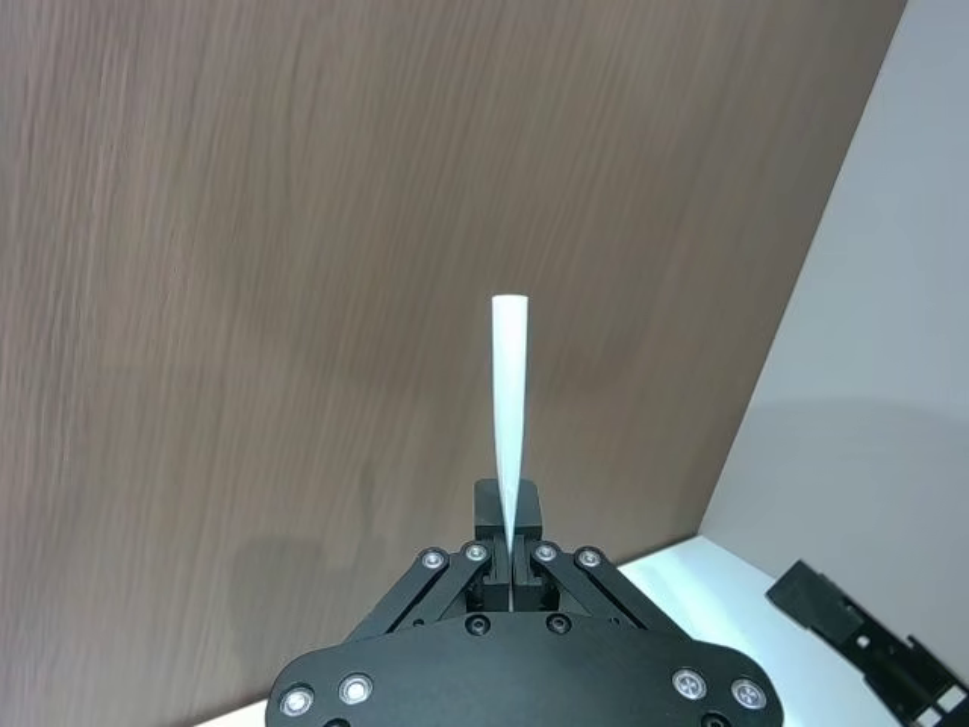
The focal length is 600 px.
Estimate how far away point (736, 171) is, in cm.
49.9
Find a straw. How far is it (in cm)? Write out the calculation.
Pixel: (509, 409)
Opposite edges: (510, 294), (510, 568)
Span in pixels = 568 - 294 = 274 px
Actual span ≈ 7.3 cm
Distance from the camera = focal length · actual span / span in pixels = 600 · 7.3 / 274 = 16.0 cm
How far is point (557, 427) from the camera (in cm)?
47.4
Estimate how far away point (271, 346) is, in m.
0.287
